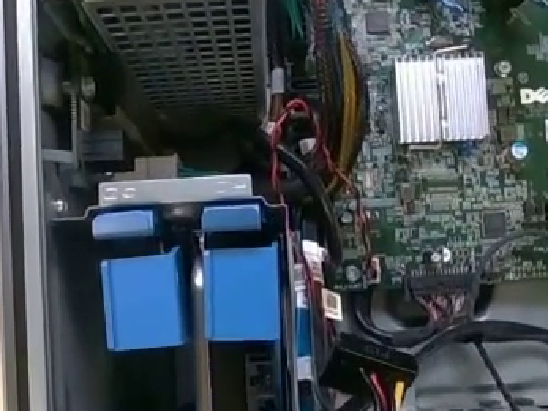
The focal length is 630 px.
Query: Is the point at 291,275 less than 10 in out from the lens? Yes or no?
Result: Yes.
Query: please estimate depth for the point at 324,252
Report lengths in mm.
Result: Approx. 276 mm.
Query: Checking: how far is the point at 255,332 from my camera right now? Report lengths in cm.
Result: Approx. 17.5 cm.
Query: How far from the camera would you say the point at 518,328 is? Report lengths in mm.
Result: Approx. 308 mm.
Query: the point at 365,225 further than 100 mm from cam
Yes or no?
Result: Yes.
